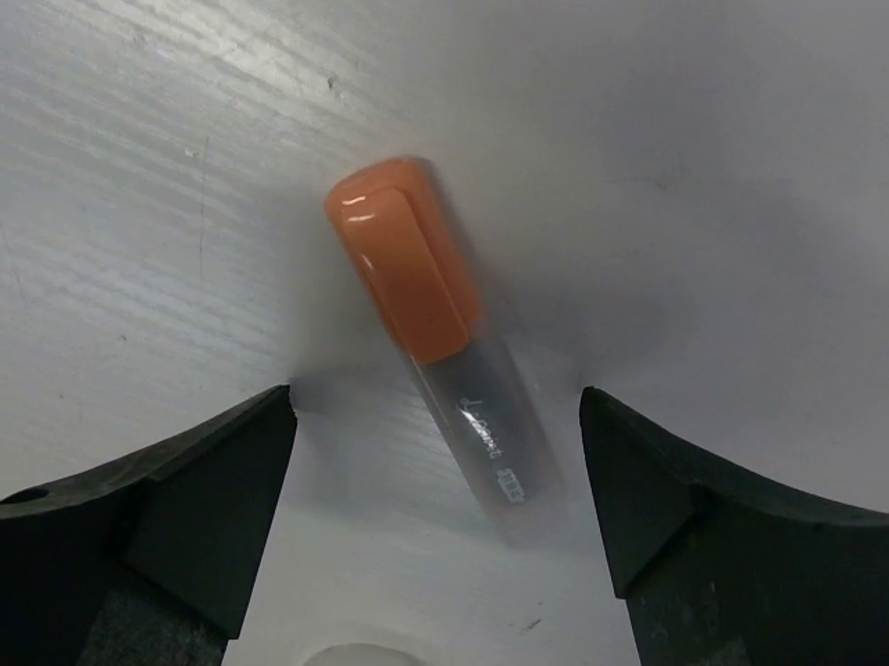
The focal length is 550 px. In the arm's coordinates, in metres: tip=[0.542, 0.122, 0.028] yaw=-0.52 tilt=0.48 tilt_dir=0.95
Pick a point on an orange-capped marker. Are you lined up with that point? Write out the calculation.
Orange-capped marker: at (384, 211)
Where the gripper would land: (435, 398)
Error right in the picture ~ -0.010 m
Error up in the picture ~ 0.053 m
Picture right, in the arm's axes = (cos(yaw), sin(yaw)) = (cos(-0.52), sin(-0.52)) = (0.868, -0.497)
Picture up, in the arm's axes = (-sin(yaw), cos(yaw)) = (0.497, 0.868)
Move = error right * picture right + error up * picture up = -0.010 * (0.868, -0.497) + 0.053 * (0.497, 0.868) = (0.018, 0.051) m
Target = tip + move = (0.542, 0.122) + (0.018, 0.051) = (0.560, 0.173) m
Distance to move = sqrt(0.018**2 + 0.051**2) = 0.054 m
Lined up (within 0.02 m)? 0.054 >= 0.02, so no
